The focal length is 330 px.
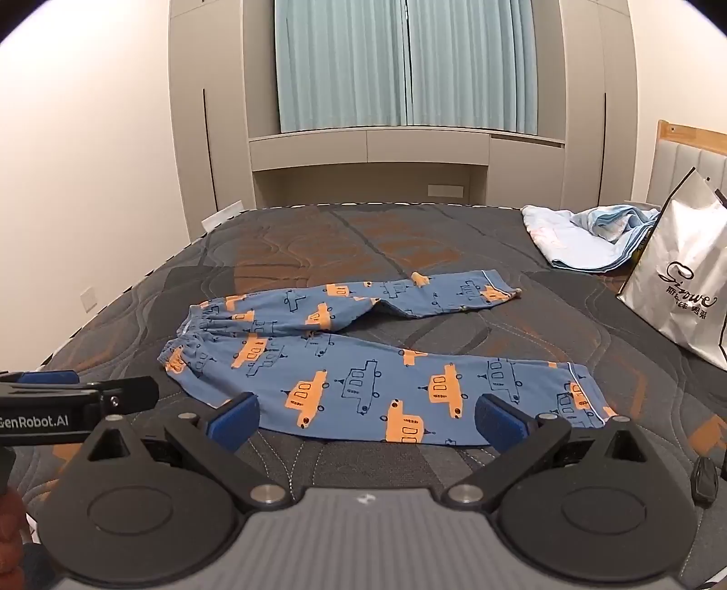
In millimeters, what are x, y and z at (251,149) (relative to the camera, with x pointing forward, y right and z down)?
(1772, -702, -1019)

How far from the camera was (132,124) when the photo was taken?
1306 mm

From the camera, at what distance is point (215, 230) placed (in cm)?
119.8

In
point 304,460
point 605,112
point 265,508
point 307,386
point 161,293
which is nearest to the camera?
point 265,508

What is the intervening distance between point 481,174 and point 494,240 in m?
1.109

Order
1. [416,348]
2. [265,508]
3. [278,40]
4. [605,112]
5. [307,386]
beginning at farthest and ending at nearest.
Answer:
[278,40], [605,112], [416,348], [307,386], [265,508]

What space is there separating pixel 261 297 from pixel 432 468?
19.04 inches

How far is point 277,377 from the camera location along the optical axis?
46.0cm

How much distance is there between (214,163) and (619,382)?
87.97 inches

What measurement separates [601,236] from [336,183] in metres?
1.736

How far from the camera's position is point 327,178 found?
2.138 metres

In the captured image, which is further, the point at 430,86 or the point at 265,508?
the point at 430,86

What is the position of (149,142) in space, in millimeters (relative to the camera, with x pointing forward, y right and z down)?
(1481, -1288, -1039)

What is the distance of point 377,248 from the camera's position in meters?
0.922

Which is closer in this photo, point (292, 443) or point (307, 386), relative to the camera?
point (292, 443)

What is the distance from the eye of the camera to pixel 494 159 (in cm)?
165.1

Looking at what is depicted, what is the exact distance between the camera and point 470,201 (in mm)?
2158

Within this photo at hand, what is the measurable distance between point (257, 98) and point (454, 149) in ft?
4.207

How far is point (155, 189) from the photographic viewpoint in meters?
1.615

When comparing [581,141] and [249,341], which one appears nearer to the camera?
[249,341]

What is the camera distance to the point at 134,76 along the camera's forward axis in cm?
118.0

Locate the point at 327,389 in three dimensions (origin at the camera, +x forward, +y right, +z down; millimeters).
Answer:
(439, -51, 97)

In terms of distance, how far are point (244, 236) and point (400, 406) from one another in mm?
922
